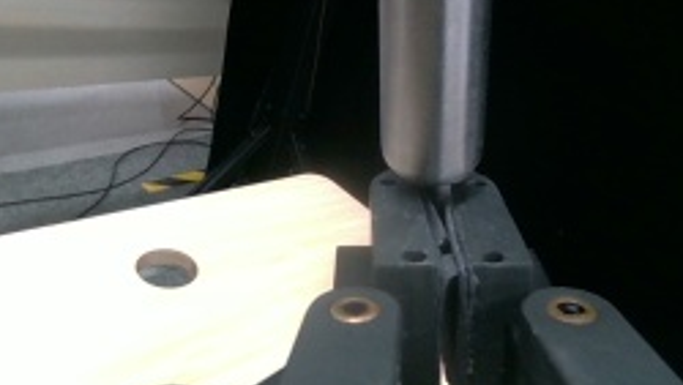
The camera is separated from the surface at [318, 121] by 1.52 metres.
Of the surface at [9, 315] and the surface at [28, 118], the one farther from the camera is the surface at [28, 118].
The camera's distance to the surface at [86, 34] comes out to 1.51 metres.
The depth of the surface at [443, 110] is 0.09 metres.
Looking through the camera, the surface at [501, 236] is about 0.09 metres away.
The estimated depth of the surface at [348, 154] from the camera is 1.48 metres.
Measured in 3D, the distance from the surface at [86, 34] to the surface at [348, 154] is 0.72 metres.
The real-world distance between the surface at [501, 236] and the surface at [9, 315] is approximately 0.42 metres.
